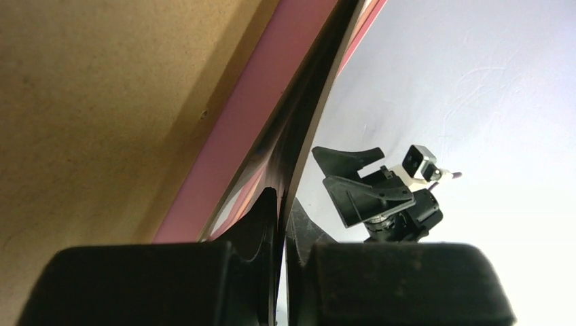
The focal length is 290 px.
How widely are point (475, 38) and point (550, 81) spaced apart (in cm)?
16.6

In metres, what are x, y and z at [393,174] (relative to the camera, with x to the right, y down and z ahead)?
(0.166, 0.018, 0.461)

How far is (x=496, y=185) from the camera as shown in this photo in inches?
25.24

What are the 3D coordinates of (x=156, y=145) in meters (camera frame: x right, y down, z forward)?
(-0.036, -0.005, 0.081)

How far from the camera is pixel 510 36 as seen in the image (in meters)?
0.548

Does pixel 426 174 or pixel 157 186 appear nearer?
pixel 157 186

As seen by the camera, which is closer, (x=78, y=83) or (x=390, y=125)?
(x=78, y=83)

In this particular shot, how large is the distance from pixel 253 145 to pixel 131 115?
59 millimetres

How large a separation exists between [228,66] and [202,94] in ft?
0.043

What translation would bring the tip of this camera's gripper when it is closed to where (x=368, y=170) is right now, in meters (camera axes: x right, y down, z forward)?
(0.141, -0.006, 0.353)

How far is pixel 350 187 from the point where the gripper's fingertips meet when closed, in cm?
25.3

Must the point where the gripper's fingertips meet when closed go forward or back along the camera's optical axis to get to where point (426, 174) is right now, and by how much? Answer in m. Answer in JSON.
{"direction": "forward", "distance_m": 0.283}

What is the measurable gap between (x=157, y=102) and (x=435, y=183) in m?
0.464

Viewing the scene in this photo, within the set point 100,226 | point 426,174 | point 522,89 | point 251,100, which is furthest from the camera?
point 522,89

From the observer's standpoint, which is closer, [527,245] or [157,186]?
[157,186]

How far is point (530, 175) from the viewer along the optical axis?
24.43 inches

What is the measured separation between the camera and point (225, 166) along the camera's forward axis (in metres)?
0.120

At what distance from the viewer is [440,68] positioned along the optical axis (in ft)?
1.923

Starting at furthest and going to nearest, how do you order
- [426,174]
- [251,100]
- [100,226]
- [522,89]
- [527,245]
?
[527,245]
[522,89]
[426,174]
[251,100]
[100,226]

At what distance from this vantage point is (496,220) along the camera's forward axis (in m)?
0.667

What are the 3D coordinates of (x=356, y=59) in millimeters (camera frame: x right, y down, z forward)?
(143, -216, 607)

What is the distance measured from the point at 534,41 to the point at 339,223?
0.543m

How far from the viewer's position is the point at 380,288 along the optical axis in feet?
0.102

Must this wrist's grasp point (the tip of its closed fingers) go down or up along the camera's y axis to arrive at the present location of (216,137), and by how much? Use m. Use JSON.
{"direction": "up", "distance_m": 0.029}

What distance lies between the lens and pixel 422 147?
0.460 meters

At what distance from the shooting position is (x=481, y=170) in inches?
25.06

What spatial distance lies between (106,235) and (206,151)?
0.154 feet
